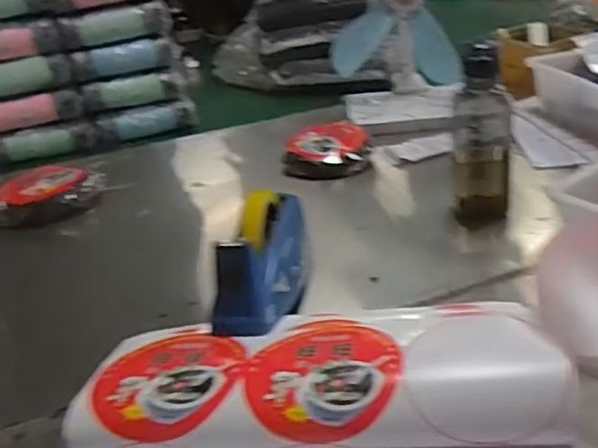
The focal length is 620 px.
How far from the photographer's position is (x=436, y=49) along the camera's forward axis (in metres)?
1.366

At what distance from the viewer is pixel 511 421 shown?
0.518 meters

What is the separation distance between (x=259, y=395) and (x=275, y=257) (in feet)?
0.620

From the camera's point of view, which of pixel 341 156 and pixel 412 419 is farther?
pixel 341 156

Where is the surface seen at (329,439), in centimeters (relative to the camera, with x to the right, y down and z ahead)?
(2.7, 18.5, 53.8)

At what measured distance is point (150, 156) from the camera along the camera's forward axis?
125.1cm

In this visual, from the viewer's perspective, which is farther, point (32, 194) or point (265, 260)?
point (32, 194)

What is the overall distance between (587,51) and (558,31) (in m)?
0.265

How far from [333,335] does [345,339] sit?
18 millimetres

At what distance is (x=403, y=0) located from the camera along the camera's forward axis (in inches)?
49.37

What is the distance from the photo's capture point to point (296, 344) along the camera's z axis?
24.67 inches

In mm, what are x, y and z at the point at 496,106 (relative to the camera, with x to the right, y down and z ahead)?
(288, -172, 874)

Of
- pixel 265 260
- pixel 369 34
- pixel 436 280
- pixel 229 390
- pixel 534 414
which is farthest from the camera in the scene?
pixel 369 34

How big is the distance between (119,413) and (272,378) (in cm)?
13.9

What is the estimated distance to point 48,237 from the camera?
1130 millimetres

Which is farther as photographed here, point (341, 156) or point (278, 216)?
point (341, 156)

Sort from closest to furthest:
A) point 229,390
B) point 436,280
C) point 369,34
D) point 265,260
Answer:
point 229,390 < point 265,260 < point 436,280 < point 369,34

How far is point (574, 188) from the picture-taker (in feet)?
2.631

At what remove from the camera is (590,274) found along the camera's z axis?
1.833 feet

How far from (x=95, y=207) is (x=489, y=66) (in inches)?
29.28

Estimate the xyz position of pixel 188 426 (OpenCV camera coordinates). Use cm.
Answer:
(-9.6, 17.8, 56.5)

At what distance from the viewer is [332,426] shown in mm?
541

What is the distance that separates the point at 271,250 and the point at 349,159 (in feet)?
1.399
